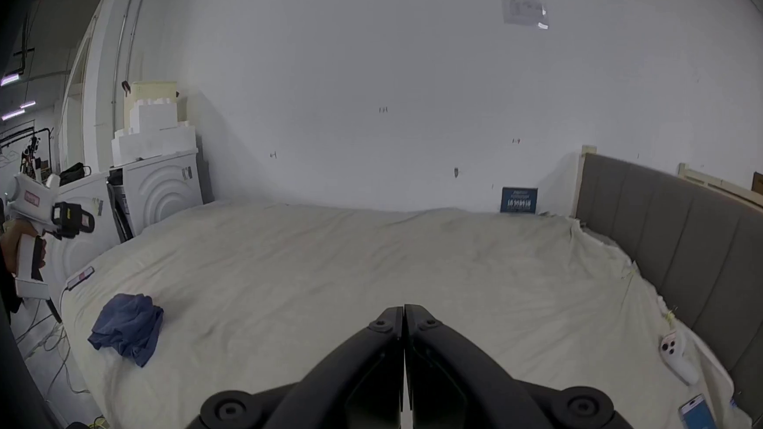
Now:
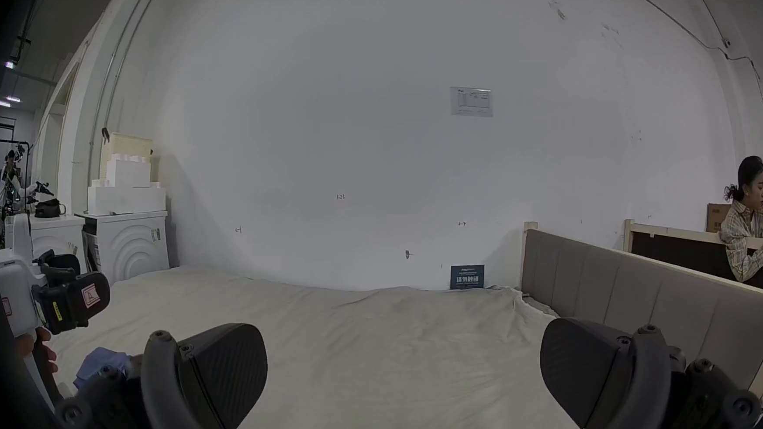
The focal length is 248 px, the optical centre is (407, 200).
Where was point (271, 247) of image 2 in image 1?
[309, 169]
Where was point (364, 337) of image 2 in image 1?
[413, 258]
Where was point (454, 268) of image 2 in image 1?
[505, 190]
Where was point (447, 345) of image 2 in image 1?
[504, 270]
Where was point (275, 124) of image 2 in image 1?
[307, 41]
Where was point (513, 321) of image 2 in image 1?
[573, 250]
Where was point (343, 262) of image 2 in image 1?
[386, 181]
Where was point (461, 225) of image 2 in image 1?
[515, 143]
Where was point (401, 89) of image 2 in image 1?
out of view
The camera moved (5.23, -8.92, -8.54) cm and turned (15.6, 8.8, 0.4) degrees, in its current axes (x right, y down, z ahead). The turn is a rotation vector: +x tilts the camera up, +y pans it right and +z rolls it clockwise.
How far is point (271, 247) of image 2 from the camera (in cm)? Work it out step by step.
Match in image 1: (309, 169)
Lens distortion: too large to triangulate
Depth by eye ≈ 121.6 cm
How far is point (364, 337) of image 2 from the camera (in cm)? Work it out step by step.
Match in image 1: (413, 258)
Lens distortion: too large to triangulate
Depth by eye ≈ 71.3 cm
